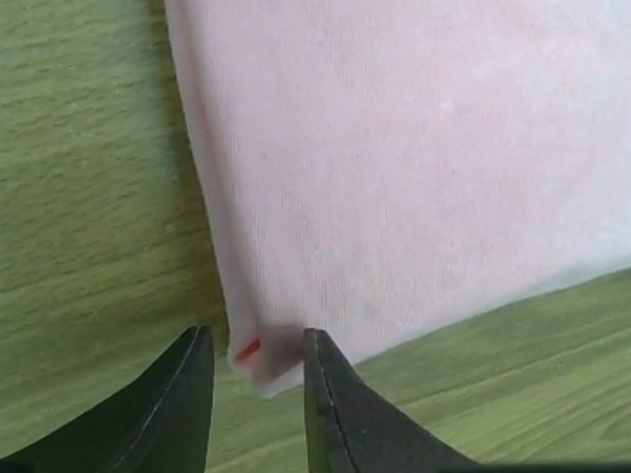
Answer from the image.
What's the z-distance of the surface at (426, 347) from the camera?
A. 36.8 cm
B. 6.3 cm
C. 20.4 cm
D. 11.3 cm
C

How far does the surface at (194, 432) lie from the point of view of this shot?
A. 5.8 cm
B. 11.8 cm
B

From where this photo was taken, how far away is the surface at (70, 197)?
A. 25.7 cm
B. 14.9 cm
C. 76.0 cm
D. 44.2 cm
B

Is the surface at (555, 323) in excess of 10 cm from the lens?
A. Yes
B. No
A

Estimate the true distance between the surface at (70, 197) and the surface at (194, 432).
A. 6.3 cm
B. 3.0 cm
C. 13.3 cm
A

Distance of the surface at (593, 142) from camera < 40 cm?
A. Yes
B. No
A

